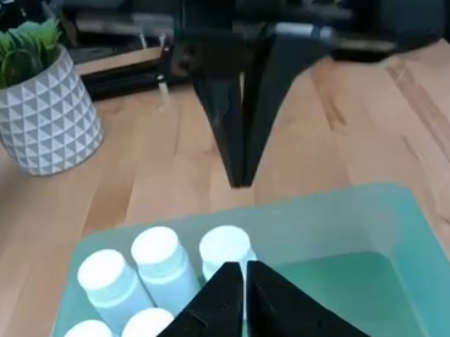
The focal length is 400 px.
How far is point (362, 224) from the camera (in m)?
0.312
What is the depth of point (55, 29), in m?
0.491
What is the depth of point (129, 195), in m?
0.463
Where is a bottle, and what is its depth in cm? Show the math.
Pixel: (164, 268)
Endpoints: (143, 281), (188, 258)
Size in the image = √((188 - 143)² + (281 - 258)²) = 51 px
Actual size ≈ 3.7 cm
Distance from the camera = focal length × actual size / size in the image = 400 × 3.7 / 51 = 29.0 cm
